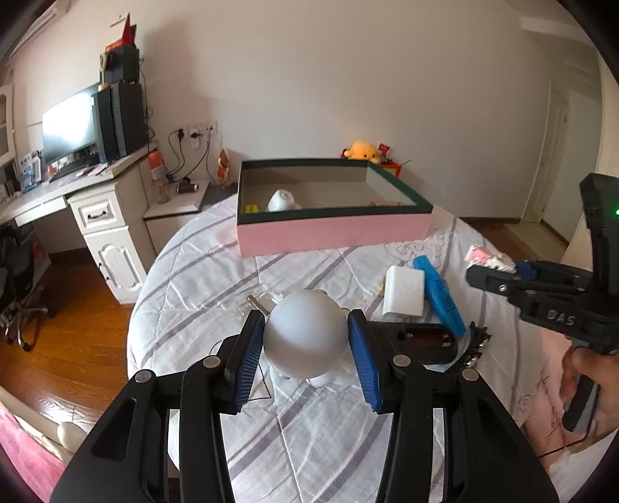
black case pixel = <417, 342>
the white charger block depth estimate (cm) = 21
true distance the point at <360, 162> to the point at <347, 327> (cm) = 45
blue case (x, y) = <438, 299>
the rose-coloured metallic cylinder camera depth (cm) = Not in this picture.
